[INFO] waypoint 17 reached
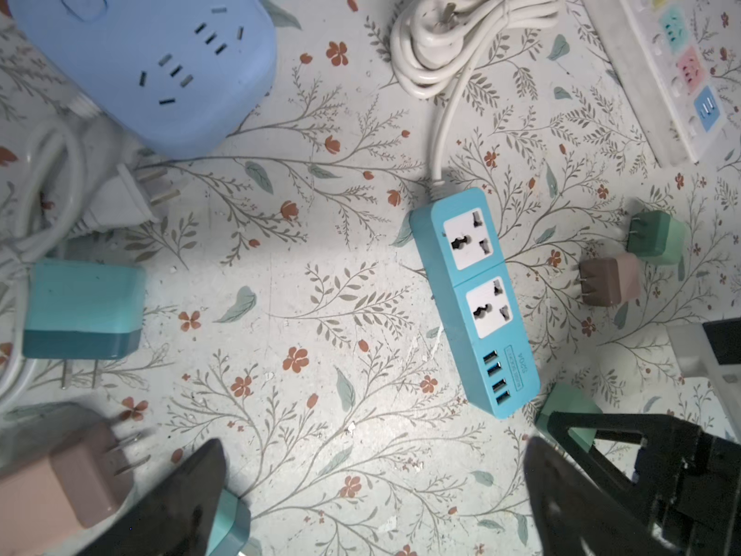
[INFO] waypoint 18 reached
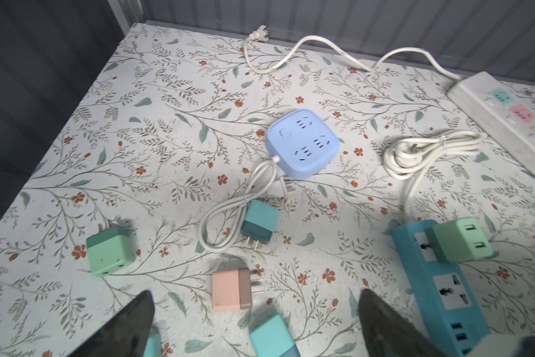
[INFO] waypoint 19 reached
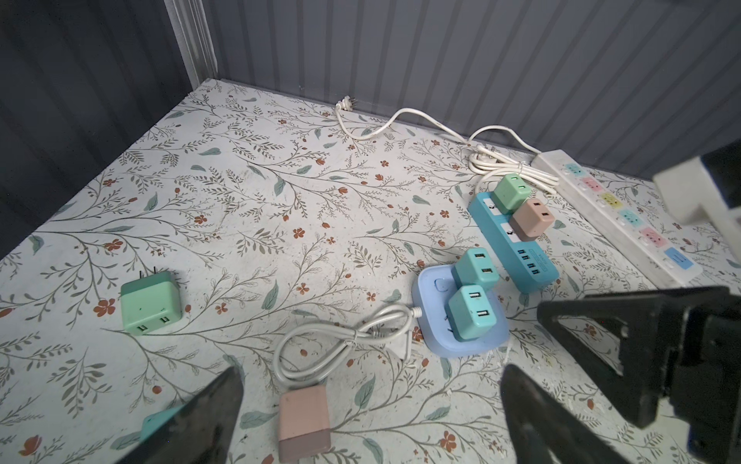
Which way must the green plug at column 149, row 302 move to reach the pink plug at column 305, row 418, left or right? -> right
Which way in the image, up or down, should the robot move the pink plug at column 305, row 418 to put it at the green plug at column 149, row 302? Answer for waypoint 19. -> up
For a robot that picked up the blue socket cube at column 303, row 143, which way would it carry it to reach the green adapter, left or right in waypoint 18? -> right
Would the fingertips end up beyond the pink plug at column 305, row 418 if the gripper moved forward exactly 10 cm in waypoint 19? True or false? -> true
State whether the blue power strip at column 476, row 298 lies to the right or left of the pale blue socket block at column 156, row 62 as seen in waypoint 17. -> right
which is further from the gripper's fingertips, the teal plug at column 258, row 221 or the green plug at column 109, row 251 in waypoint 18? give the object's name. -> the green plug
